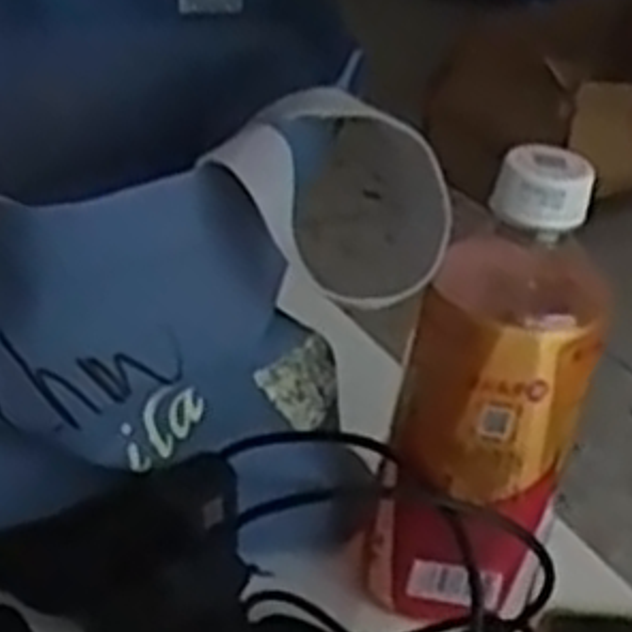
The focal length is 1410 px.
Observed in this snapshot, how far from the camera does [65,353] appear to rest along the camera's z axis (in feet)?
1.444

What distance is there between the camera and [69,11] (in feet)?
1.856

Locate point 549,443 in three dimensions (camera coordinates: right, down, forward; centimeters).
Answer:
(8.3, 4.6, 51.3)

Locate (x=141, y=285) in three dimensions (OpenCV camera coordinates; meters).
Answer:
(-0.054, -0.010, 0.432)

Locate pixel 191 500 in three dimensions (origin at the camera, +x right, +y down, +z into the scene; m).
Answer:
(-0.043, 0.064, 0.484)

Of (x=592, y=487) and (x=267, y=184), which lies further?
(x=592, y=487)

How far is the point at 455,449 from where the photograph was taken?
51.3cm

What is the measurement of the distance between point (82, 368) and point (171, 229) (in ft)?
0.185

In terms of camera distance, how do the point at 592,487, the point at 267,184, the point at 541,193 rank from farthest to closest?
1. the point at 592,487
2. the point at 541,193
3. the point at 267,184

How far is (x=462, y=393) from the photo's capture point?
503mm

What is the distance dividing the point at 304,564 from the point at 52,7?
0.246m

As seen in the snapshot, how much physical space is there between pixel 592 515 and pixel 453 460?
1640 millimetres

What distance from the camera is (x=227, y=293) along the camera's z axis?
453mm

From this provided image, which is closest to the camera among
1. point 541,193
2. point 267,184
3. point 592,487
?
point 267,184

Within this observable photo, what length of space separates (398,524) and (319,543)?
47mm

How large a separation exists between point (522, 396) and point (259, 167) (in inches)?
5.36

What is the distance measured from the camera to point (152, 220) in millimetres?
420

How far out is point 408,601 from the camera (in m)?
0.550

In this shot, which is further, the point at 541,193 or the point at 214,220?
the point at 541,193

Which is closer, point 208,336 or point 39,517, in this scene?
point 208,336

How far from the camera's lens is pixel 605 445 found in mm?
2305

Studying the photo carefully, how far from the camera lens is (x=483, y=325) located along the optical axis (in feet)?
1.619
